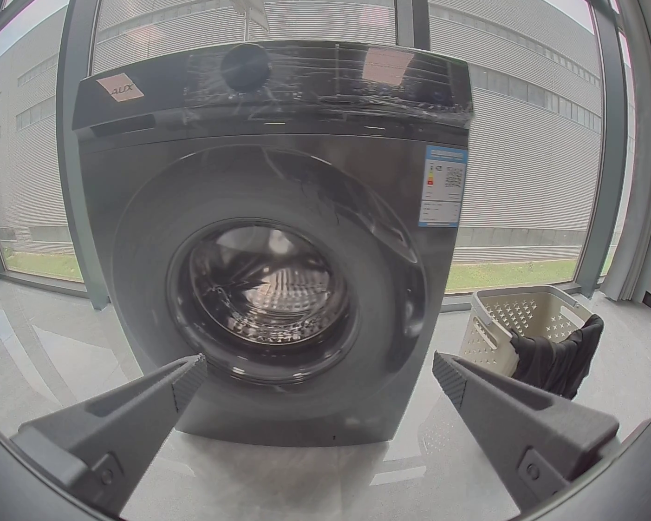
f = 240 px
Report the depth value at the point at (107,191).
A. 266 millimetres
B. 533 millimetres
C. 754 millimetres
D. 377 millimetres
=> A.
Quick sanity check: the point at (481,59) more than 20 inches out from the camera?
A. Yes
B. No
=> A.
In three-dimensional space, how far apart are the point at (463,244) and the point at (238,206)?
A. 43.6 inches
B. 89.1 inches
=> A.
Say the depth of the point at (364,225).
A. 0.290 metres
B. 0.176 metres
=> A.
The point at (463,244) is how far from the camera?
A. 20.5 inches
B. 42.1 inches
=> B.
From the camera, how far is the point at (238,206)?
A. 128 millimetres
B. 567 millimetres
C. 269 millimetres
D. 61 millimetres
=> C.
